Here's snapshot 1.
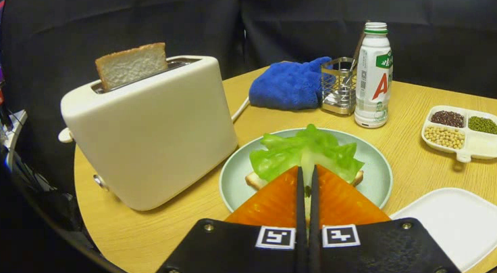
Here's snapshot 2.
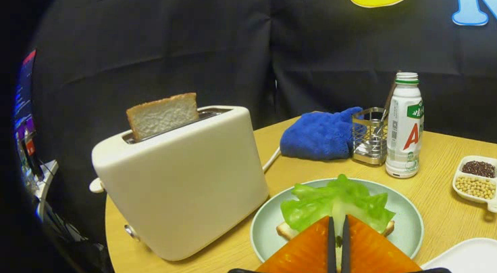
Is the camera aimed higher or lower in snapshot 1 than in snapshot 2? lower
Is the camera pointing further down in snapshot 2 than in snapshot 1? no
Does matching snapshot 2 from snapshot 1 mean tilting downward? no
